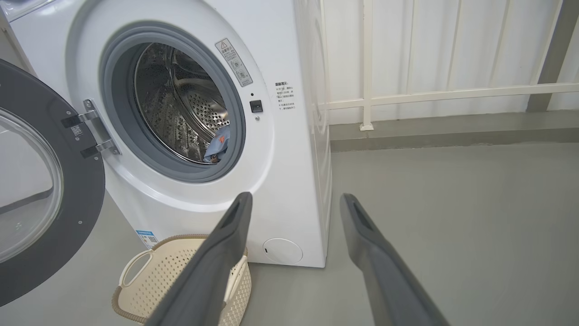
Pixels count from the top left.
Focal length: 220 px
Operator: What is the depth value of the point at (454,115)?
Robot: 41.3 in.
Operator: At what distance from the camera does the white railing @ (430,95) appear?
Robot: 37.8 in.
Operator: What's the distance to the large round glossy black door @ (86,194) from the camera position?
Robot: 18.0 in.
Operator: Quick one: depth of the point at (191,160)?
Robot: 22.5 in.
Operator: Tell me how far into the scene the point at (66,217) sits, measured from the camera.
Robot: 16.7 in.
Operator: From the large round glossy black door @ (86,194), how far is the white railing @ (430,95)?
Robot: 47.9 in.
